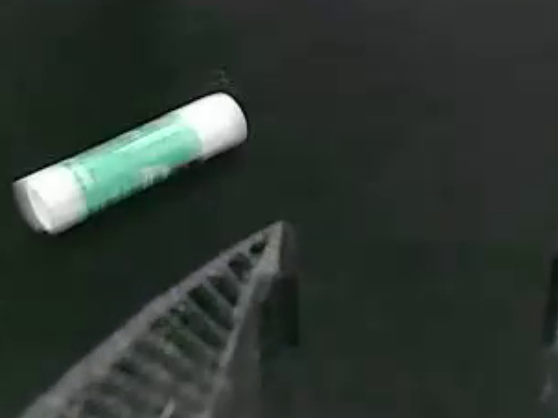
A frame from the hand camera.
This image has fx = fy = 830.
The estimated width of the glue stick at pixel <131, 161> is 20 mm.
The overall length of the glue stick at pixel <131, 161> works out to 86 mm.
